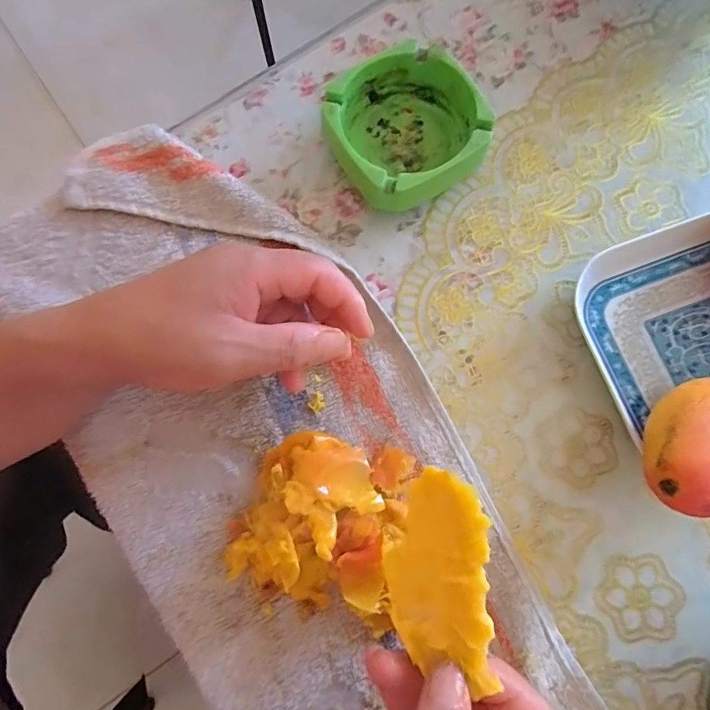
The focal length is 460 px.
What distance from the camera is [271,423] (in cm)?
27.7

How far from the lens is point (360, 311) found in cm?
23.8

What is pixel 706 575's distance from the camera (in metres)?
0.266

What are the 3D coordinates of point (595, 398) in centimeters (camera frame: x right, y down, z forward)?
(14.7, 2.7, 28.7)

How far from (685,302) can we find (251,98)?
321 mm

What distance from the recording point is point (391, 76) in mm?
317

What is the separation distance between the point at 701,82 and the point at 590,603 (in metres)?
0.355

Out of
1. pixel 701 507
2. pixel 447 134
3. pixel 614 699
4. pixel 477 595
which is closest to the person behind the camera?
pixel 477 595

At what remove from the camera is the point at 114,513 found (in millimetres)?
266

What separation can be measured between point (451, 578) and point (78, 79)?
4.290 ft

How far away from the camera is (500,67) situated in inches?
13.33

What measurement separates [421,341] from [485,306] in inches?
1.86

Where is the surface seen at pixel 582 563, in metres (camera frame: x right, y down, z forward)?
(0.131, 0.121, 0.266)

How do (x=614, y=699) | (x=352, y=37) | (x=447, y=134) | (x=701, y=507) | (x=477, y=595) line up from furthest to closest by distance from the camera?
(x=352, y=37)
(x=447, y=134)
(x=614, y=699)
(x=701, y=507)
(x=477, y=595)

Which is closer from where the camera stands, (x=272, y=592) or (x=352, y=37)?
(x=272, y=592)

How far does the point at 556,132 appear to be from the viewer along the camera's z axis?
32.9cm

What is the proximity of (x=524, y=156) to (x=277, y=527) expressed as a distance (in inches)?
11.39

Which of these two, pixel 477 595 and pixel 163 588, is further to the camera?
pixel 163 588

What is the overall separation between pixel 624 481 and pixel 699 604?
7.6cm

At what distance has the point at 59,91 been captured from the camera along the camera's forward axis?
3.484 ft

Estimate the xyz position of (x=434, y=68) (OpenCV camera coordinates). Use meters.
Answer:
(0.051, -0.184, 0.306)

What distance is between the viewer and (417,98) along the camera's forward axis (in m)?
0.327

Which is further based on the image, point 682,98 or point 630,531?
point 682,98
